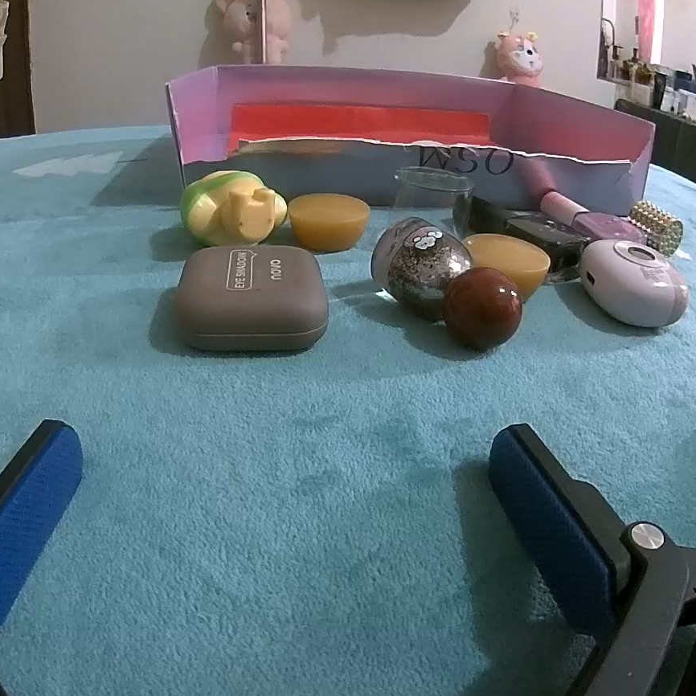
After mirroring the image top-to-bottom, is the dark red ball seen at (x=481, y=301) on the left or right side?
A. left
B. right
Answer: B
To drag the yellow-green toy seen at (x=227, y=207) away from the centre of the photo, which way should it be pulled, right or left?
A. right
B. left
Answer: B
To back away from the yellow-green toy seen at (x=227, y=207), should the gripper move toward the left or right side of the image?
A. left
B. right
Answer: B
